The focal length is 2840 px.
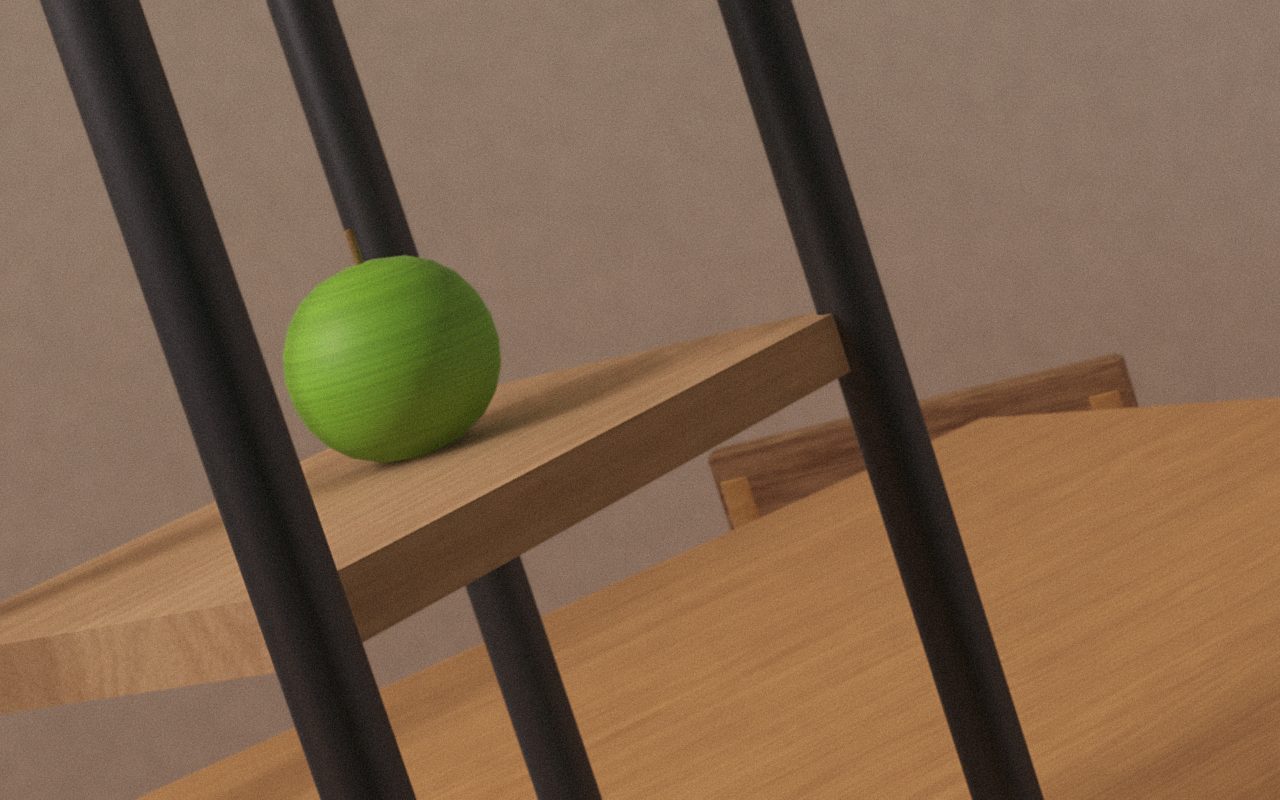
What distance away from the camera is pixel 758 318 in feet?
13.904

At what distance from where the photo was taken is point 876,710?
1297mm

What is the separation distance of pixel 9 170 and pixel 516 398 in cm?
316.3

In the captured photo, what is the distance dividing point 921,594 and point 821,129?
138 mm

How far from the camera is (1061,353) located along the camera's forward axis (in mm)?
4391

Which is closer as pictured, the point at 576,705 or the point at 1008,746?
the point at 1008,746

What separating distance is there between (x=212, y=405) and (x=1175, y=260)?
3.941 meters

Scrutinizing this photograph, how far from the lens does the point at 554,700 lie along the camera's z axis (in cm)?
93.7

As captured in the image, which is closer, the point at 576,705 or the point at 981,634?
the point at 981,634

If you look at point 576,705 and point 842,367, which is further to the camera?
point 576,705

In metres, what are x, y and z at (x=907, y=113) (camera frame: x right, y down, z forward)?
(0.405, -0.434, 4.301)

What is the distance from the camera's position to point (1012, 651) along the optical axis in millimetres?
1321

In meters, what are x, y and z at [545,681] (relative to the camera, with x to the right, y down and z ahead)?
(-0.031, 0.093, 0.936)

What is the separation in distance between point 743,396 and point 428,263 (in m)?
0.096

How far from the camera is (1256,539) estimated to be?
4.521ft

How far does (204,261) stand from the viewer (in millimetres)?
621

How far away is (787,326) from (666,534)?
3.391 m

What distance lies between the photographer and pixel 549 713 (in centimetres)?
93.6

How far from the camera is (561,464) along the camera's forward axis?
71.6 centimetres

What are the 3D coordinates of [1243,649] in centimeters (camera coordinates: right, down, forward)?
(25.6, 10.6, 120.5)

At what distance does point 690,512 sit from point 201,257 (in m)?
3.604
